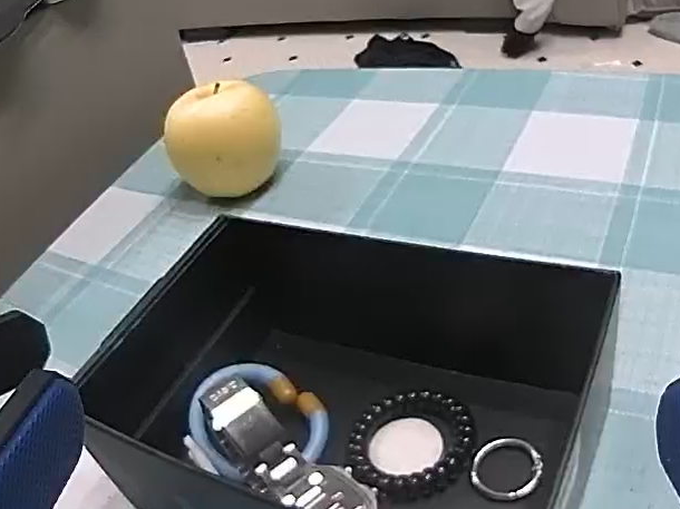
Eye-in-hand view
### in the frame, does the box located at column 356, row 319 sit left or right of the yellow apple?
Right

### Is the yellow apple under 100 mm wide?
Yes

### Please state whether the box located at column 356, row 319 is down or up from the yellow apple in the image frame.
Down

